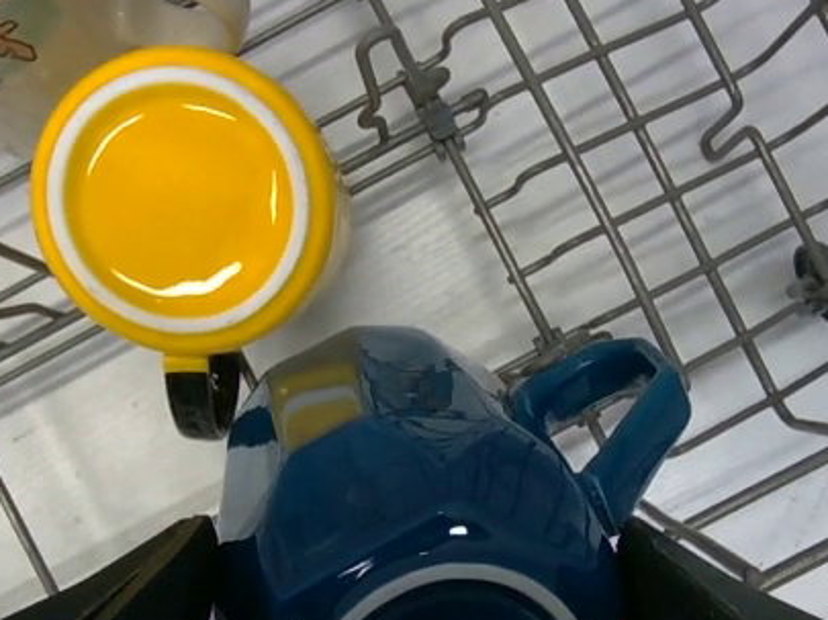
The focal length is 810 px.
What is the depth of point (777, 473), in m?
0.337
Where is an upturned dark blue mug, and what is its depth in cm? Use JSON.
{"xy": [403, 467], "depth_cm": 12.9}
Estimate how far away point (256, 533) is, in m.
0.132
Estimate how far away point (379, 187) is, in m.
0.340
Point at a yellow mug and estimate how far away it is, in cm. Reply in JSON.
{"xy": [187, 199], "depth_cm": 21.4}
